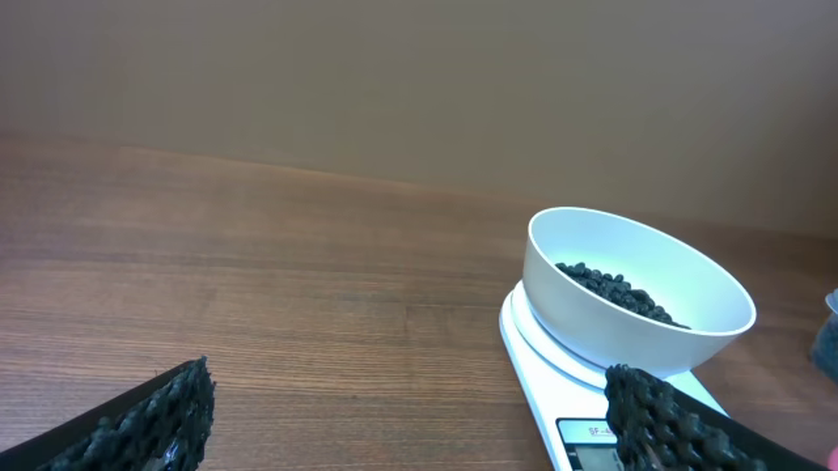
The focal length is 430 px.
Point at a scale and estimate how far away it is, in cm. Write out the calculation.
Pixel: (563, 380)
Endpoints: (525, 394), (598, 365)
Span in the image = sqrt((598 - 525)^2 + (394 - 365)^2) = 79 px
True span ≈ 5.5 cm
Distance = focal length * true span / span in the image = 430 * 5.5 / 79 = 29.9 cm
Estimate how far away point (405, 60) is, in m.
0.54
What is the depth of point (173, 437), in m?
0.08
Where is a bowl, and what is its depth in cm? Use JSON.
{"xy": [578, 234], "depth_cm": 39.8}
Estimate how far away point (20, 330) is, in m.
0.28
